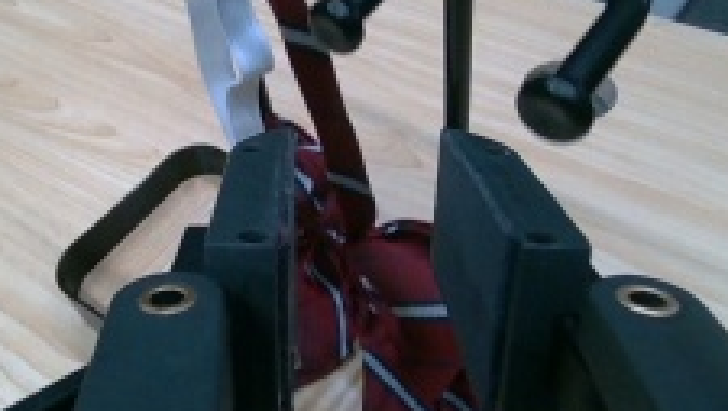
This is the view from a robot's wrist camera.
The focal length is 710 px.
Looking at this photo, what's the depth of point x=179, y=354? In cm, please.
I'd estimate 6.2 cm.

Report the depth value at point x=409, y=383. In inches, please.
Roughly 10.5 in.

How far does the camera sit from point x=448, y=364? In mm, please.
Around 228 mm.

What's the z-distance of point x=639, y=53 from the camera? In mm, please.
I'd estimate 408 mm.

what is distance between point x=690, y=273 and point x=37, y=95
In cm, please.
About 37.0 cm.

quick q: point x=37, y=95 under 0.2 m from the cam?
no

